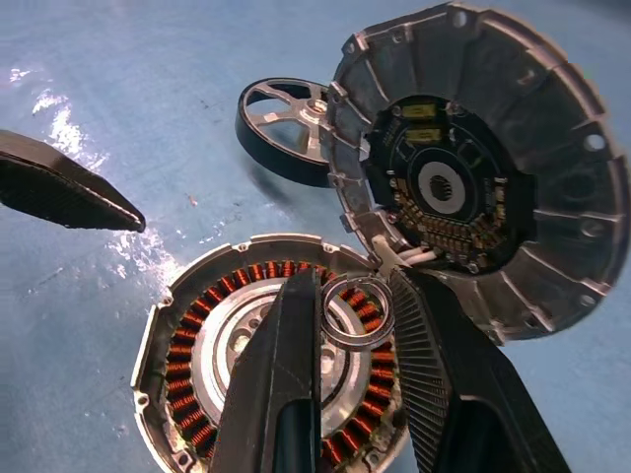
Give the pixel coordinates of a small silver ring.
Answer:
(384, 320)

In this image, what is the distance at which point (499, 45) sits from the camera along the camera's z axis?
0.075 metres

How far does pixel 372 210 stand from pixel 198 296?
0.240 ft

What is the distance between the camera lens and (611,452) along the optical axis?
5.87 inches

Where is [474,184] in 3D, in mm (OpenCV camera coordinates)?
(40, -13, 97)

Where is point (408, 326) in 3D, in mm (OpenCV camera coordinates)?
(19, 18, 80)

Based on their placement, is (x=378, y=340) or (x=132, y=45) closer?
(x=378, y=340)

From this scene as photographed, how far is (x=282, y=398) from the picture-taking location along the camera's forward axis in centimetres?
6.0

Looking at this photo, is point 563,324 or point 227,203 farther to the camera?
point 227,203

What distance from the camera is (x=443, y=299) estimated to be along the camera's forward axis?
7.8 centimetres

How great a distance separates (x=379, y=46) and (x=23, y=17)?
1.278 ft

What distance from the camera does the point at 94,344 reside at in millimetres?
165

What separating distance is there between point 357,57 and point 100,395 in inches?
6.06

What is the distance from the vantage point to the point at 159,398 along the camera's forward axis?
128 millimetres

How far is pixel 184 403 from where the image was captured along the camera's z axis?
0.126m

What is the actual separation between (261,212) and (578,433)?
0.171 metres

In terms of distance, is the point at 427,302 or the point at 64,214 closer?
the point at 427,302

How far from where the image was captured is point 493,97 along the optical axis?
80 millimetres
